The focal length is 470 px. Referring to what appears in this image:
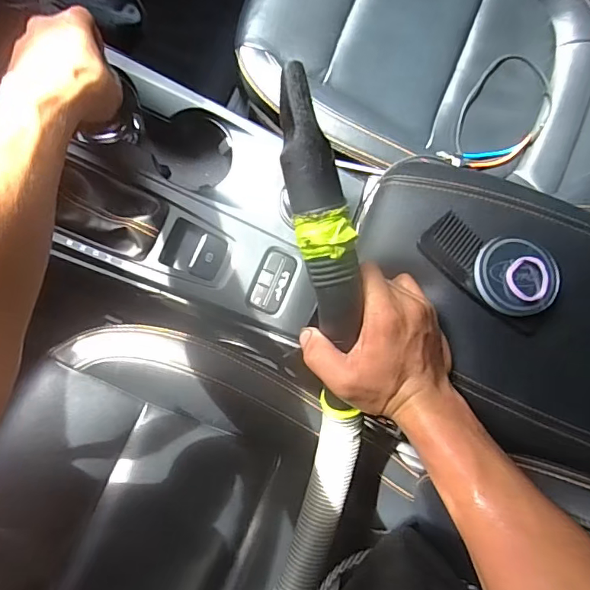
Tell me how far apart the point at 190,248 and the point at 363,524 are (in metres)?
0.40

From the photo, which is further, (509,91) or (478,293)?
(509,91)

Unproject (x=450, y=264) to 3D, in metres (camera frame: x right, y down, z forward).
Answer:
(0.131, -0.025, 0.397)

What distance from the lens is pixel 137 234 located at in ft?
1.53

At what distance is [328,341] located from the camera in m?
0.35

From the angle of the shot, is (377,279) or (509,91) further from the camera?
(509,91)

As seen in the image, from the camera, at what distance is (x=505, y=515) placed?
275mm

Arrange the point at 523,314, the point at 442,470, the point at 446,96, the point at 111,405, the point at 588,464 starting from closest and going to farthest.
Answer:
1. the point at 442,470
2. the point at 523,314
3. the point at 111,405
4. the point at 588,464
5. the point at 446,96

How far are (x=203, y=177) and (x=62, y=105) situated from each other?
267mm

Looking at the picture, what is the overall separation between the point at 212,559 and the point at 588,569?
41.6cm

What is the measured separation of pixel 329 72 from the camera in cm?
58.3

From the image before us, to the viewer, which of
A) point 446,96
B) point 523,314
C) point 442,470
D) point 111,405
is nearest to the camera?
point 442,470

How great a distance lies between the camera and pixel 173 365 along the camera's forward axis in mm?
469

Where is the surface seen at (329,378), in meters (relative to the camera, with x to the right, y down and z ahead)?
(0.025, 0.061, 0.341)

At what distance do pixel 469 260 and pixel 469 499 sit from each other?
19.1cm

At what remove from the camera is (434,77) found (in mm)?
648

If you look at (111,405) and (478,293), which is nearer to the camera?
(478,293)

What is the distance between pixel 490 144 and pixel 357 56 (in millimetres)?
225

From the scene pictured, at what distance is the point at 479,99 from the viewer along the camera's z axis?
656 mm

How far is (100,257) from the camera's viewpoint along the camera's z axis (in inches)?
18.30

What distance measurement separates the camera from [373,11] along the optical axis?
0.61 metres

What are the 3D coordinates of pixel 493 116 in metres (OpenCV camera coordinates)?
(0.280, -0.252, 0.664)

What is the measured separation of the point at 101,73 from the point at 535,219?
0.37m
